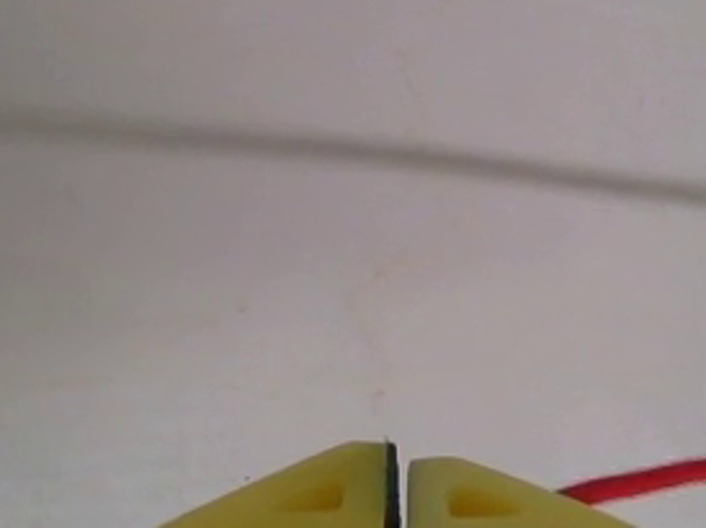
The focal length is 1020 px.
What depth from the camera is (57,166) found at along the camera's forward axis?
0.15m

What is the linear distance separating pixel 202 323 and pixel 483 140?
0.06 metres

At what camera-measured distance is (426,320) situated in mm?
184

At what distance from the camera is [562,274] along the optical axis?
7.74 inches

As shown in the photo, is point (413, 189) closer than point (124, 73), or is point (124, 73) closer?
point (124, 73)

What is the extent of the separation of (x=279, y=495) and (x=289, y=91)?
96 millimetres

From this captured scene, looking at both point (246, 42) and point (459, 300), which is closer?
point (246, 42)

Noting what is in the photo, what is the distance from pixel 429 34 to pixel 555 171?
0.04 meters

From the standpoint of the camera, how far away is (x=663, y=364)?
0.21 meters

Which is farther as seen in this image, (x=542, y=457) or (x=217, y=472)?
(x=542, y=457)

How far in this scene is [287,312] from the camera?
17.3cm

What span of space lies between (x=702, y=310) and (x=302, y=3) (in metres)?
0.11

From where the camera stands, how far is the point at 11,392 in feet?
0.51

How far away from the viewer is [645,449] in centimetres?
21.0

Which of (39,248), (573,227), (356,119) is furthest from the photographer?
(573,227)

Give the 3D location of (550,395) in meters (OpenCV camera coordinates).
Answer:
(0.038, 0.025, 0.198)

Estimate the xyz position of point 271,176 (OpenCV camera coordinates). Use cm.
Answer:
(-1.3, -1.5, 16.8)

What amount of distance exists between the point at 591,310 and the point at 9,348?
10.8 centimetres

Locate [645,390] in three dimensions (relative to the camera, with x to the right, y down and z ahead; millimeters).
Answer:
(59, 25, 208)

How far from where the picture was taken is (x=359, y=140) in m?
0.17

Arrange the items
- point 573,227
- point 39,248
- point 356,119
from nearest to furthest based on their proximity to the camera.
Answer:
point 39,248 < point 356,119 < point 573,227

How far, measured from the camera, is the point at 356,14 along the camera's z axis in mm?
172
